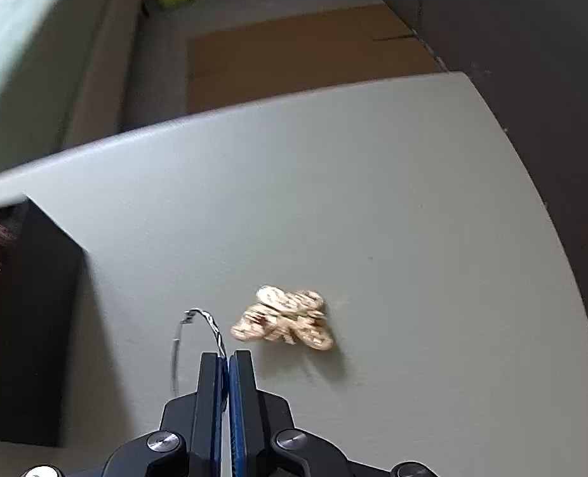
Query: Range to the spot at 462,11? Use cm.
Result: roughly 68.3 cm
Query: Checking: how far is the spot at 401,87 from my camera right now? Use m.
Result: roughly 0.253 m
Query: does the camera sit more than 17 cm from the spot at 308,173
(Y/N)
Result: Y
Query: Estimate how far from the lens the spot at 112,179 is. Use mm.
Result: roughly 245 mm
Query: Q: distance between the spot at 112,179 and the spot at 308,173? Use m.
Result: roughly 0.133 m
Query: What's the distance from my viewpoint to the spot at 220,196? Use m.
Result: roughly 0.225 m
